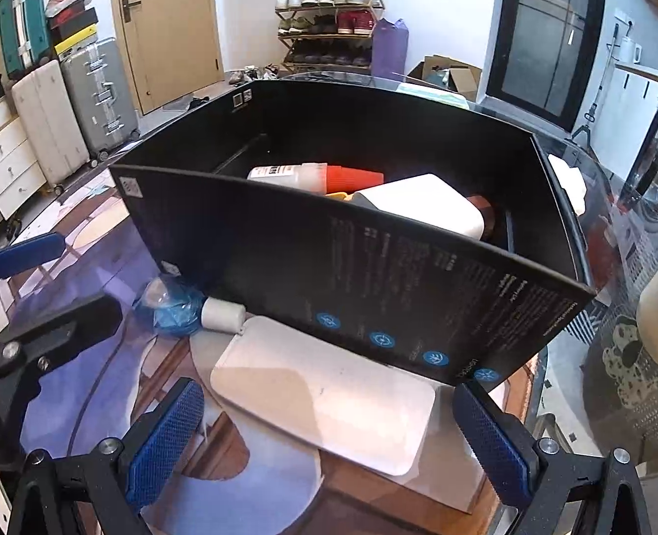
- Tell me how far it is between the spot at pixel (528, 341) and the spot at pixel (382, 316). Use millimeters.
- 49 millimeters.
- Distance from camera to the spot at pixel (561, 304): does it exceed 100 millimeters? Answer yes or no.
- No.
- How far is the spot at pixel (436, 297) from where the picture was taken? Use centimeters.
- 8.2 centimeters.
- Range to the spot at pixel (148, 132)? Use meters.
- 1.564 meters.
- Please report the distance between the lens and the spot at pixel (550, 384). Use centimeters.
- 52.4 centimeters.
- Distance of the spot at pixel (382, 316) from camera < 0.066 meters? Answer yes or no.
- No.
